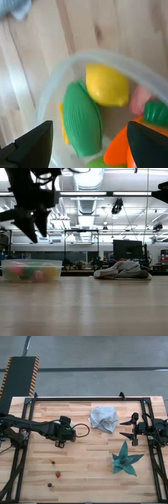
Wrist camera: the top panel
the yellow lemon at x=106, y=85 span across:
4.9 cm
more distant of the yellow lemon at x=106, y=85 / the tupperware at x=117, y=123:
The tupperware
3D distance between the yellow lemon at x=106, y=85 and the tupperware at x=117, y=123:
6.5 cm
